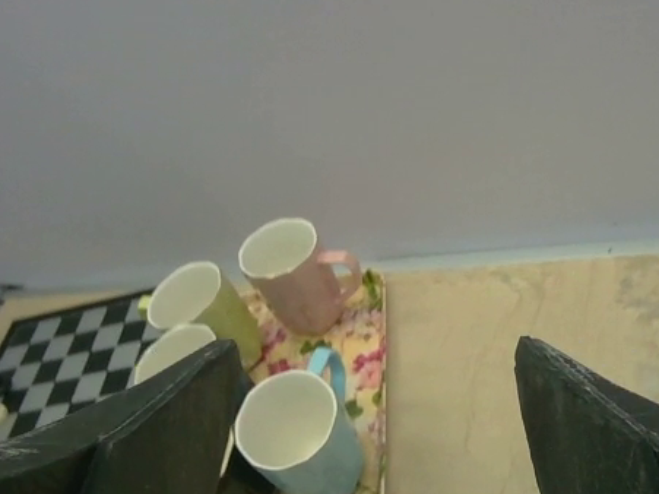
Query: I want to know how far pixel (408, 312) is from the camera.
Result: 24.0 inches.
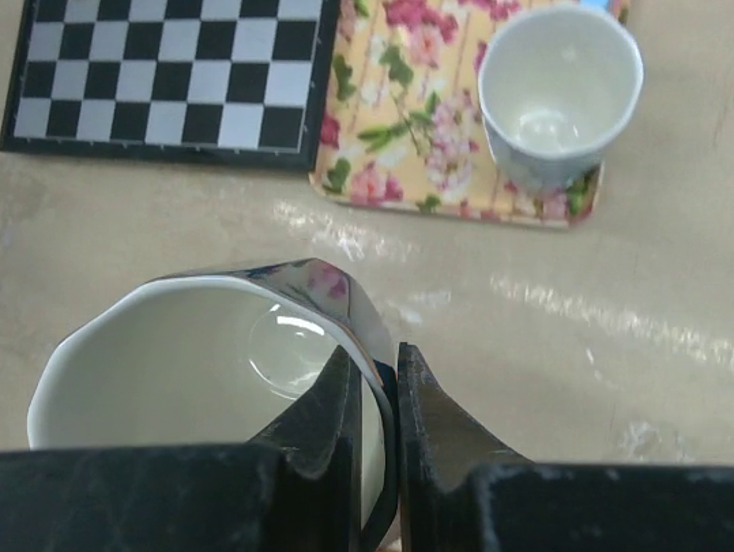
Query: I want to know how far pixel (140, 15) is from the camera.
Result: 18.7 inches.
